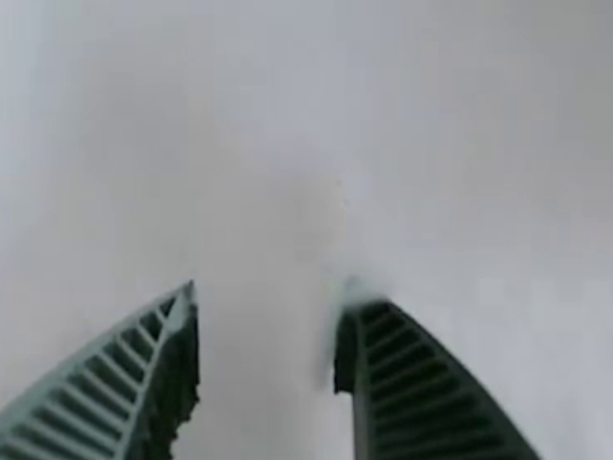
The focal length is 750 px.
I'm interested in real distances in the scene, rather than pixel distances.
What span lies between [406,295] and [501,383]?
0.02 meters

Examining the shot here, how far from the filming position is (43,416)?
92 mm

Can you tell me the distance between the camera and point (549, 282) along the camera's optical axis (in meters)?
0.14

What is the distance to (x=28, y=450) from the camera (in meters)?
0.09

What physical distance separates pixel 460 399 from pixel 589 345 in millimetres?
47

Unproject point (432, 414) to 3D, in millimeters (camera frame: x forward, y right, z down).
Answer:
(99, 16, 23)

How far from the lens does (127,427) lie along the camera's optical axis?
3.68 inches

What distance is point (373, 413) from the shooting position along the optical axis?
0.330 feet

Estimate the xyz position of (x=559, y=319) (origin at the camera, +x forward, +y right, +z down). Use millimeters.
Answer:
(138, 44, 15)

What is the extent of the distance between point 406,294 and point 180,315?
1.78 inches

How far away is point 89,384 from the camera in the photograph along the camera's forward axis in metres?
0.10

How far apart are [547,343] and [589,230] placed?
0.070ft

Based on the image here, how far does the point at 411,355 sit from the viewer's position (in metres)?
0.11

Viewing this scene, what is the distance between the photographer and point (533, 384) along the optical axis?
13.8 cm

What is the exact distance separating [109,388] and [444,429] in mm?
44

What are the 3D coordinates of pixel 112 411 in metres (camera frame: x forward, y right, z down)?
(0.097, -0.025, 0.023)

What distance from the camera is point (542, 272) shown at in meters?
0.14
